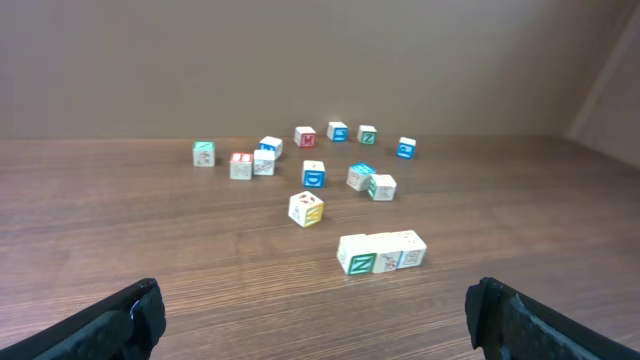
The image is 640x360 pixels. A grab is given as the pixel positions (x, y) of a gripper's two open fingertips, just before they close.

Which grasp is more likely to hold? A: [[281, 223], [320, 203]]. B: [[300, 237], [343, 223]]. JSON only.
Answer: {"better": "A", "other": "misses"}

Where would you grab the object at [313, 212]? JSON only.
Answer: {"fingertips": [[275, 210], [333, 223]]}

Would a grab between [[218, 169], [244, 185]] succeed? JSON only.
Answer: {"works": false, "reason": "slips"}

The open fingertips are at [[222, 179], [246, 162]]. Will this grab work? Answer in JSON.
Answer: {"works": true}

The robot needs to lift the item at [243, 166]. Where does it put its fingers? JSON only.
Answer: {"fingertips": [[223, 169], [279, 165]]}

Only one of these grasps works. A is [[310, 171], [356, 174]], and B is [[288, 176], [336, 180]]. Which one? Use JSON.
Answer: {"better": "B", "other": "slips"}

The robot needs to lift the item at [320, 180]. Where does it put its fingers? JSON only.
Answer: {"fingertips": [[295, 176], [330, 181]]}

